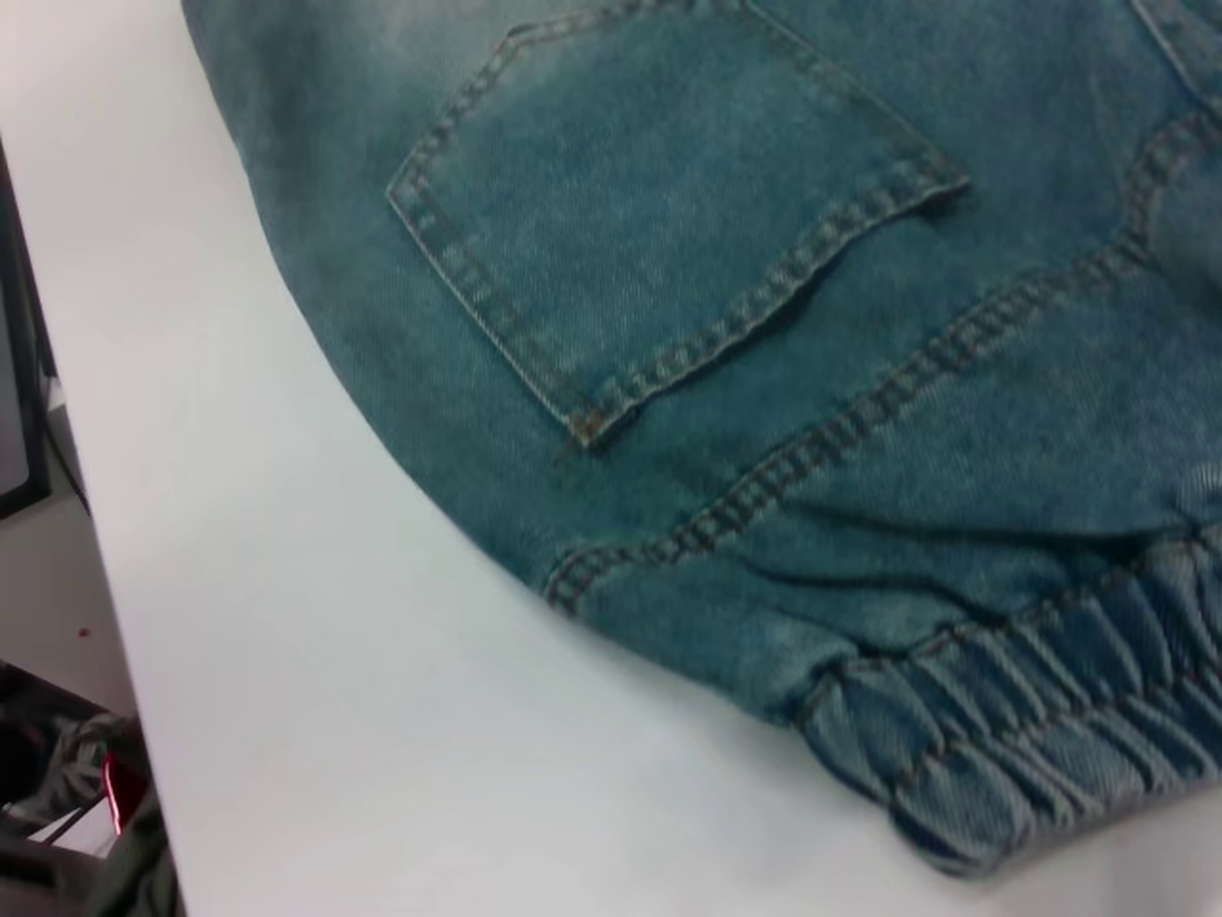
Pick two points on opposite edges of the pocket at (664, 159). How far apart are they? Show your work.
Real size ≈ 12.7 cm
Endpoints: (462, 302), (816, 53)
Size in pixels = sqrt((816 - 462)^2 + (302 - 53)^2) = 433 px
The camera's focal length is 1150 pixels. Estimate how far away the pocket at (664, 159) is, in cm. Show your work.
Depth = focal length * real size / size in pixels = 1150 * 12.7 / 433 = 33.7 cm
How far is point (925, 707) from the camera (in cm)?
23.6
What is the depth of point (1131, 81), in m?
0.30
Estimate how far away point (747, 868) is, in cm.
23.5
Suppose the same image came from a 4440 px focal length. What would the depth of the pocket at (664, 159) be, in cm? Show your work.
Depth = focal length * real size / size in pixels = 4440 * 12.7 / 433 = 130.2 cm
